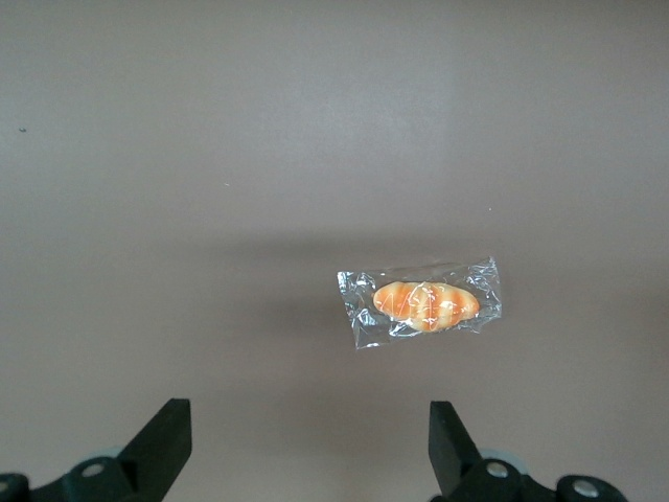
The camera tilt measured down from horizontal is 79 degrees.
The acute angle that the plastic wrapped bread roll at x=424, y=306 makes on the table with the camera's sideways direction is 2 degrees.
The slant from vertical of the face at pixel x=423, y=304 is 81 degrees.
